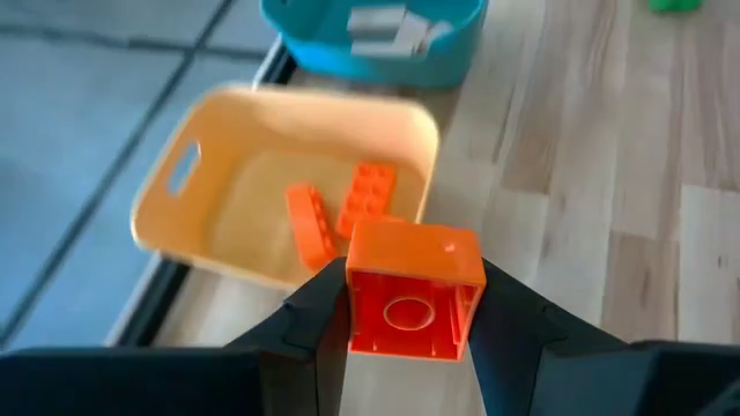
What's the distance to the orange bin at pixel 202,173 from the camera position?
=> Close to 31.9 centimetres.
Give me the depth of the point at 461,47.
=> I'd say 31.5 centimetres.
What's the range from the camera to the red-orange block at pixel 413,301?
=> Roughly 9.3 centimetres from the viewpoint.
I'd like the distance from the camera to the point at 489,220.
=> The camera is 29.5 centimetres from the point at 489,220.
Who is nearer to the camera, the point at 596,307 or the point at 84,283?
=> The point at 596,307 is closer.
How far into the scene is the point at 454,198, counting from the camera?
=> 30.9 centimetres, roughly.
